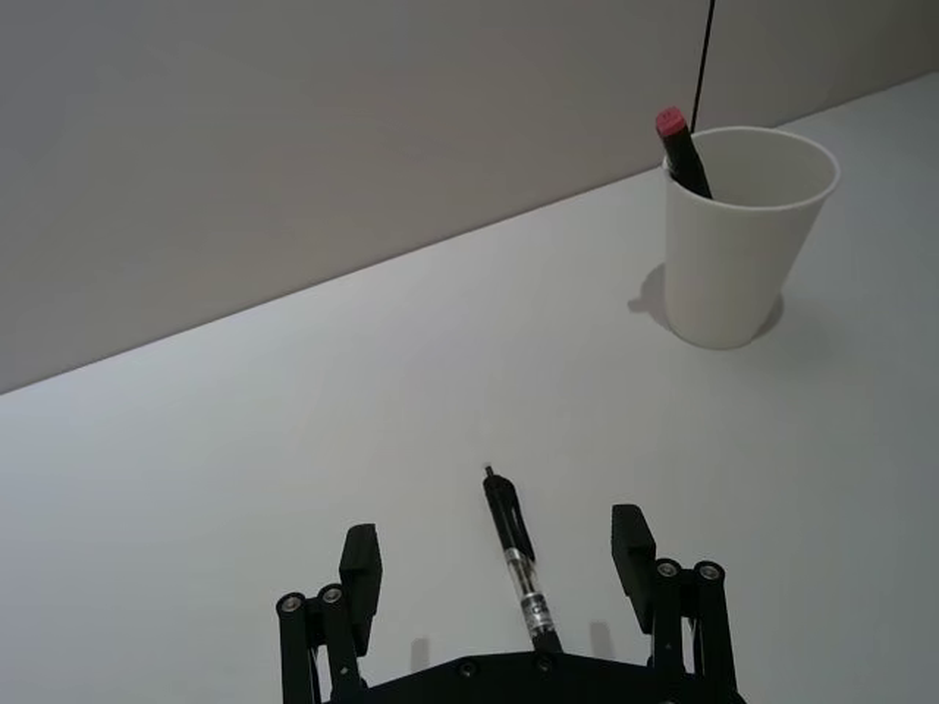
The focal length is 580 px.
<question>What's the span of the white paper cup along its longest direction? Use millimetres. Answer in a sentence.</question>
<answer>It measures roughly 127 mm.</answer>
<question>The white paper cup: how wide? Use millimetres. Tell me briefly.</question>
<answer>Best guess: 79 mm.</answer>
